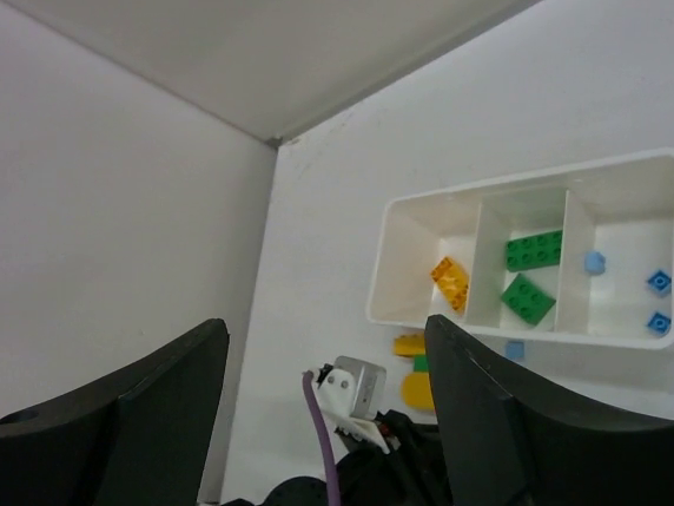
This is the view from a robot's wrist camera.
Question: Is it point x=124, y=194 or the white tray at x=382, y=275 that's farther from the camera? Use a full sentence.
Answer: As for point x=124, y=194 and the white tray at x=382, y=275, the farther away is point x=124, y=194.

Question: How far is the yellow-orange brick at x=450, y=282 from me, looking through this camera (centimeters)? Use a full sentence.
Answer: The yellow-orange brick at x=450, y=282 is at a depth of 51.8 cm.

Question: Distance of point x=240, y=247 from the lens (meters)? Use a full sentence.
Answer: Seen from the camera, point x=240, y=247 lies at a depth of 0.968 m.

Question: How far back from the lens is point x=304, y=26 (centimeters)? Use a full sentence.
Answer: The camera sees point x=304, y=26 at a depth of 68.6 cm.

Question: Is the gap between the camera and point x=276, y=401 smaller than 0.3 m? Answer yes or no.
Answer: no

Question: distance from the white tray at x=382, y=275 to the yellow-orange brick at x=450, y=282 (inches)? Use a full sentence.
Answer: The distance separating the white tray at x=382, y=275 and the yellow-orange brick at x=450, y=282 is roughly 3.0 in.

